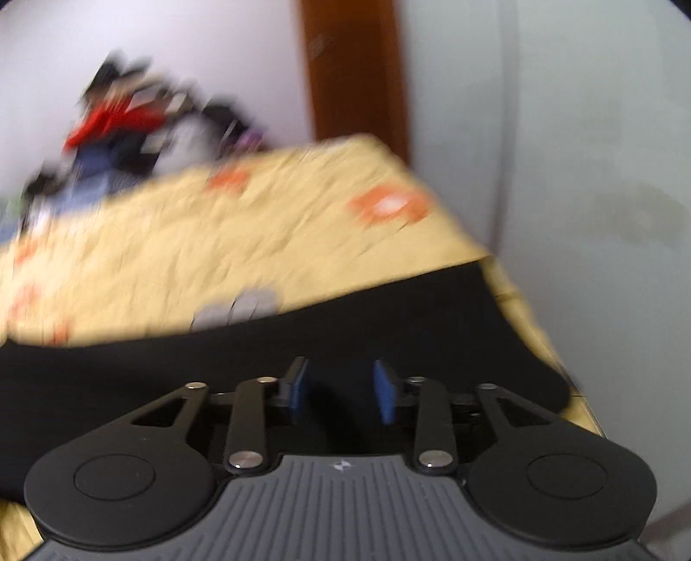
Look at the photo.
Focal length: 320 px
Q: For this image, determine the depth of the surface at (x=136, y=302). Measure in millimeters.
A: 282 millimeters
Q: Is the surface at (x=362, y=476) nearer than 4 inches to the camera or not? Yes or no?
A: yes
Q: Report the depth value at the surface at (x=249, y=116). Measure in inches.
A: 82.3 inches
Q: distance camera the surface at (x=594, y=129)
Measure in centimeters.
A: 32.7 centimeters
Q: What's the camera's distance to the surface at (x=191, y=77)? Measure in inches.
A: 71.3 inches
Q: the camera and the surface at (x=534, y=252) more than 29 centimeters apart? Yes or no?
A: yes
